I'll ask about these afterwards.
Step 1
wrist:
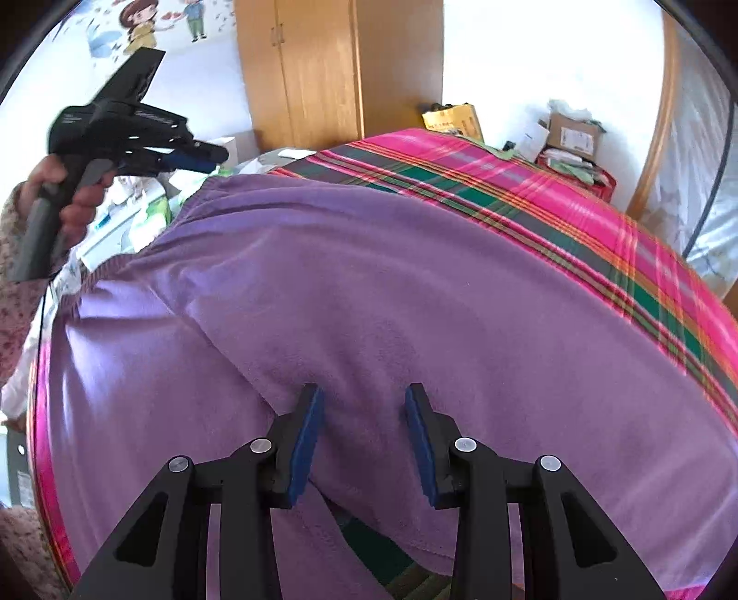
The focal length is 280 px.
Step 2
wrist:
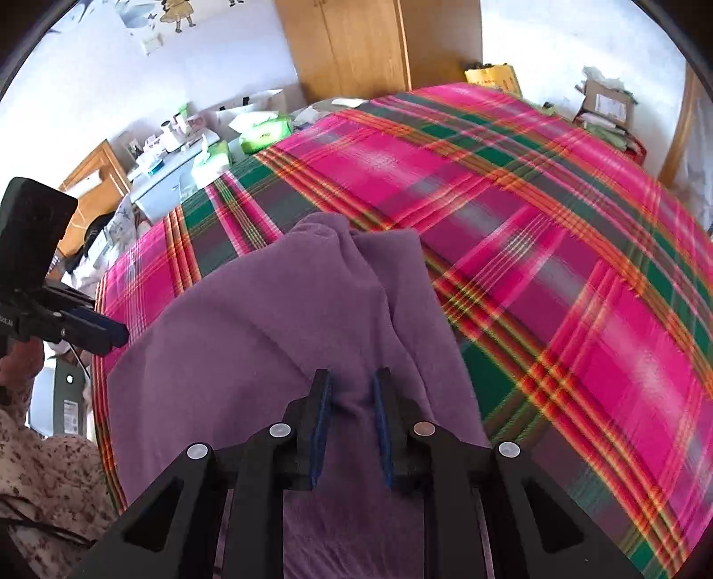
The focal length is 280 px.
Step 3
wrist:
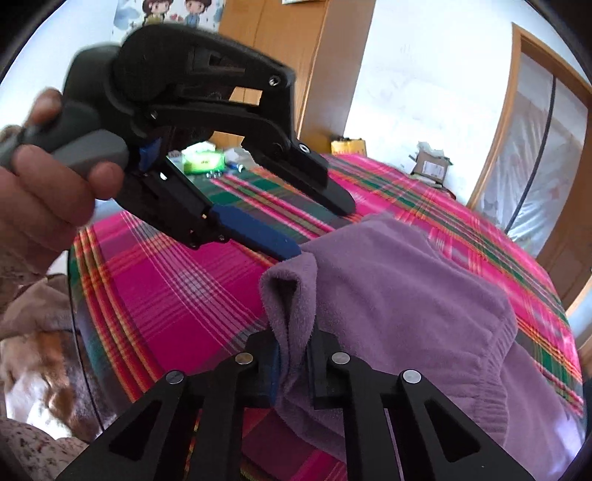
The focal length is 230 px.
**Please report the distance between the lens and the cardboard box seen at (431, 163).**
41.2 inches

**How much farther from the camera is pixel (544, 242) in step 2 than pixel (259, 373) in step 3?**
3.5 inches

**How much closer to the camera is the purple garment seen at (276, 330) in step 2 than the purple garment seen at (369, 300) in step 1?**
1.1 inches

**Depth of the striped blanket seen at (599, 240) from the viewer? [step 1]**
8.1 inches

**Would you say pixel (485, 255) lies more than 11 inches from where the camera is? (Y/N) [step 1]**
N

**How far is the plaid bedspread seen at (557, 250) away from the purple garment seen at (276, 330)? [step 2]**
7.6 inches

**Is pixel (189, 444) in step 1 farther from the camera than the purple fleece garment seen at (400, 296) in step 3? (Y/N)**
N

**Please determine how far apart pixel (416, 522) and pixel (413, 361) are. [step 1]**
2.9 inches

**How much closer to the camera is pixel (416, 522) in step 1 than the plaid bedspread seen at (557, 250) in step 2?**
2.6 inches

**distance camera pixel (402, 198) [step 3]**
14.2 inches

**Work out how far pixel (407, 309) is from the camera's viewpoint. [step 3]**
5.7 inches

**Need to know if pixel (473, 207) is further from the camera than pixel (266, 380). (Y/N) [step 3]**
Y

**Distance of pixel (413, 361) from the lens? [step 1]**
5.2 inches

